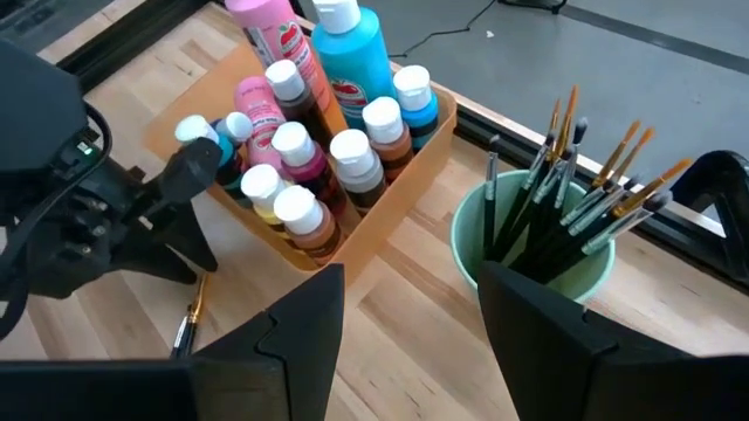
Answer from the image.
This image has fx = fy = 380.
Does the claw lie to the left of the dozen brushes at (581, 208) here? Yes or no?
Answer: Yes
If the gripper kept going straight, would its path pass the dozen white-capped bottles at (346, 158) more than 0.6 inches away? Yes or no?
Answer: Yes
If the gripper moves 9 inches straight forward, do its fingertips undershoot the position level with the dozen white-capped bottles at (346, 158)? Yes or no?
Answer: No
